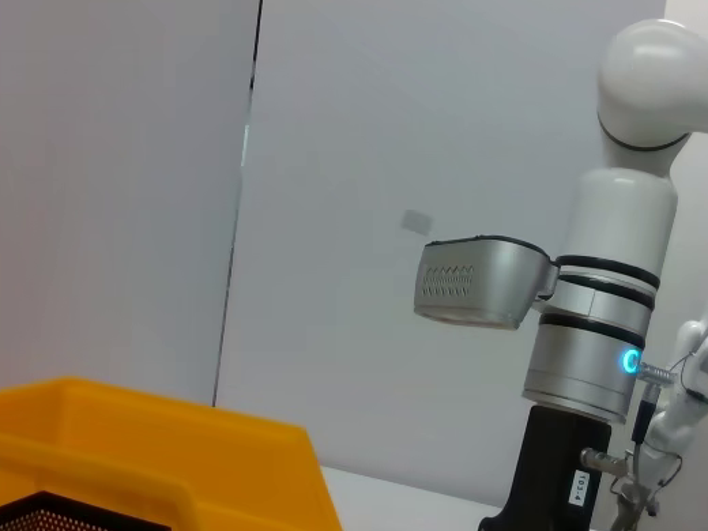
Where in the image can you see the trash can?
(120, 466)

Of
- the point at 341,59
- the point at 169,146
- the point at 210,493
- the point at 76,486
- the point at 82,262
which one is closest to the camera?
the point at 76,486

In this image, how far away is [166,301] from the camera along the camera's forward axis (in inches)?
31.29

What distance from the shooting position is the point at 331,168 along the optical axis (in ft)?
2.860

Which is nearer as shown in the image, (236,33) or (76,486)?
(76,486)

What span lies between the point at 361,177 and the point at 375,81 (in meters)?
0.100

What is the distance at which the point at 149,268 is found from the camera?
758mm

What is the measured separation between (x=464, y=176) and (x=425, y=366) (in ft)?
0.647

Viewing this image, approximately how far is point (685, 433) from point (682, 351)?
339 millimetres

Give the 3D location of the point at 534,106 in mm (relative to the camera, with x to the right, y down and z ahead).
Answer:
(176, -155, 821)

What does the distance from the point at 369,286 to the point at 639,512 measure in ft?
4.659

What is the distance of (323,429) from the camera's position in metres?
0.873

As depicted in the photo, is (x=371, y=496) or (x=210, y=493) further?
(x=371, y=496)

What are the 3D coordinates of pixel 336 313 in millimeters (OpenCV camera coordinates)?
(-18, 51, 869)

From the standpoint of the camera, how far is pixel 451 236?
33.01 inches

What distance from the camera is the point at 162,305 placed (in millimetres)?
788

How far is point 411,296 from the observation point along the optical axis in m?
0.848

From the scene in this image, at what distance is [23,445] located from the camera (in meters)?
0.421
